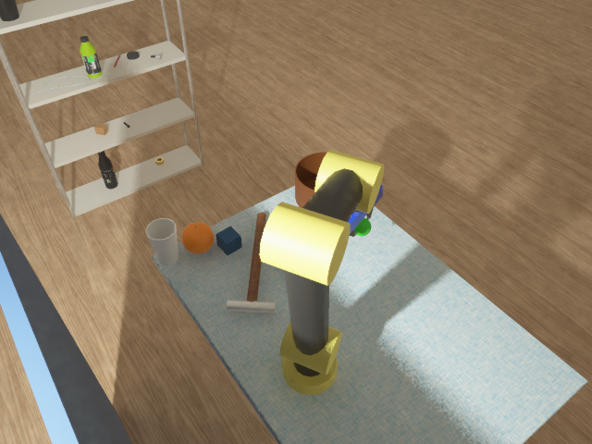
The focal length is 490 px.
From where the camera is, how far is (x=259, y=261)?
121.1cm

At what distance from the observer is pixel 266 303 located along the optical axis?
1.119m

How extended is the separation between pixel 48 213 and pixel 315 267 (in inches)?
79.22

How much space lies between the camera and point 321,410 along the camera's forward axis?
3.211ft

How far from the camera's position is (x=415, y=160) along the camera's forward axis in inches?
100.84

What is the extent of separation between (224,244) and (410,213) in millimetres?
1282

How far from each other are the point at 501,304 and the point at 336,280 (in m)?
1.041

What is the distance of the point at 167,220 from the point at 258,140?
1.545 metres

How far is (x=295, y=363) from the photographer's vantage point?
0.989 meters

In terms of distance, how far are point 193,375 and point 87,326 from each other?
472 mm

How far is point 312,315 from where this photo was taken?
0.777 metres

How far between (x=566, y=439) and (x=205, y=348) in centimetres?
122.1

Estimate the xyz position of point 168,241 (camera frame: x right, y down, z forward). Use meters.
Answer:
(-0.303, 0.047, 1.153)

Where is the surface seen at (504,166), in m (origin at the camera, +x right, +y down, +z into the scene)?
(1.054, -0.284, 2.542)

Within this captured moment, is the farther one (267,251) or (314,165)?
(314,165)

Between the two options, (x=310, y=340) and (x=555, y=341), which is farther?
(x=555, y=341)

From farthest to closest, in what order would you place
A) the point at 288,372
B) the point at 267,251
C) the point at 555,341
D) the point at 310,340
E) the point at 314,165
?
the point at 555,341 > the point at 314,165 > the point at 288,372 > the point at 310,340 > the point at 267,251

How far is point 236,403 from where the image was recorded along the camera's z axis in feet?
5.388

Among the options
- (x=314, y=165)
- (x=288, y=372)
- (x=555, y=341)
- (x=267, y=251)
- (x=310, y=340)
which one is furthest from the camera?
(x=555, y=341)

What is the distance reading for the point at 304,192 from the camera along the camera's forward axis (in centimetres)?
131.4

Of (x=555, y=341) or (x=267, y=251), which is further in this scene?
(x=555, y=341)

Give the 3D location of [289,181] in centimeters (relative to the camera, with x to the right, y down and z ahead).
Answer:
(-3.6, -19.9, 242.9)

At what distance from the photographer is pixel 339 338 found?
0.948 meters
